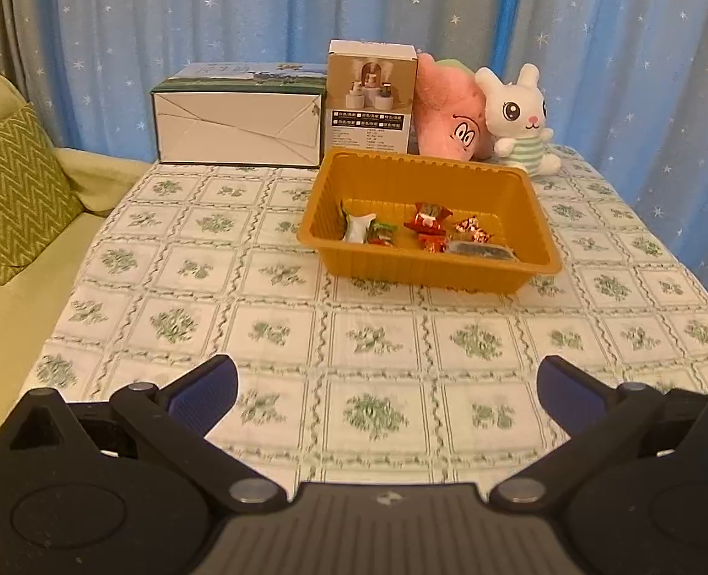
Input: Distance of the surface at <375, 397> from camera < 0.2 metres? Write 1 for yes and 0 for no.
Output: 0
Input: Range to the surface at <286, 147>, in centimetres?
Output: about 68.3 centimetres
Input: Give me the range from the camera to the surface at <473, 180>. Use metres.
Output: about 0.596 metres
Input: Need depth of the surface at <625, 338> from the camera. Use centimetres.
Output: about 45.2 centimetres
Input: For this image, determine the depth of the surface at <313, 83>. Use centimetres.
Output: about 66.1 centimetres
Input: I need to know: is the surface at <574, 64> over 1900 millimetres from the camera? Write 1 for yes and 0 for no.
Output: 0
